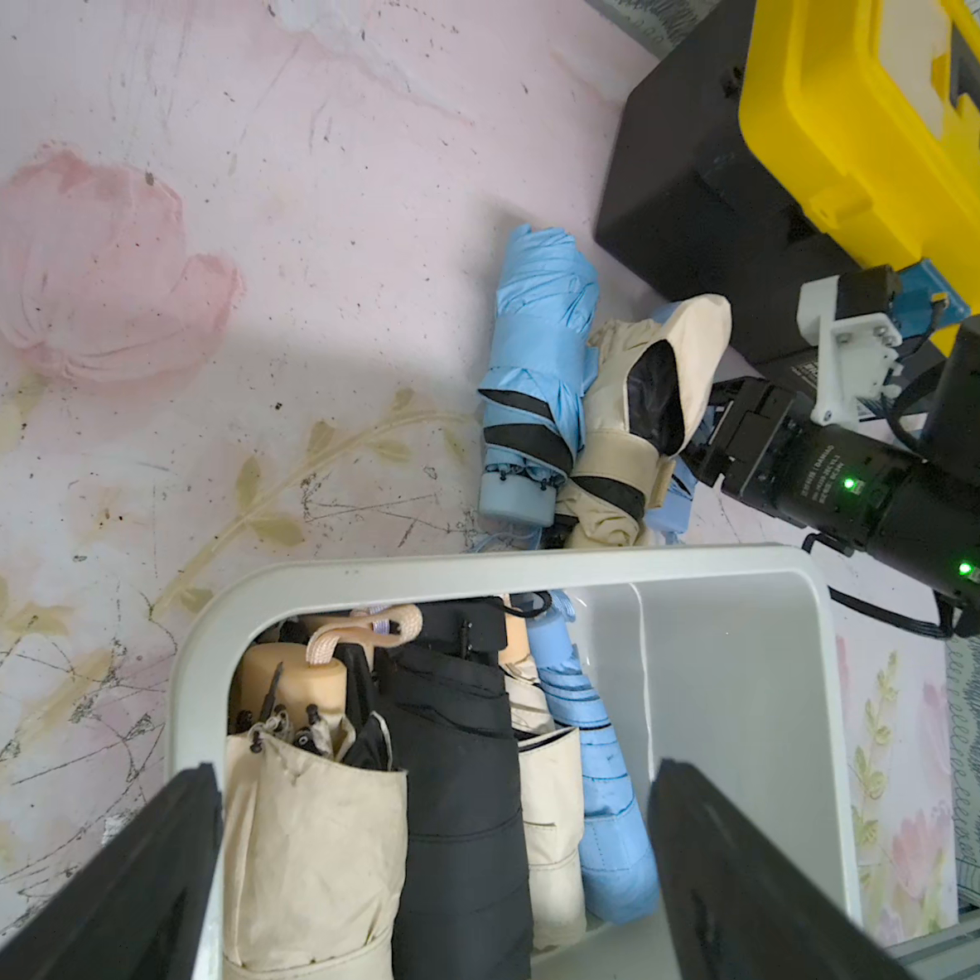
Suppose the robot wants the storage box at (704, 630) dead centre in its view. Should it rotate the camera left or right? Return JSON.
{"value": "right"}
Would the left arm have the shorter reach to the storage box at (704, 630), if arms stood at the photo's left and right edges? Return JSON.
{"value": "no"}
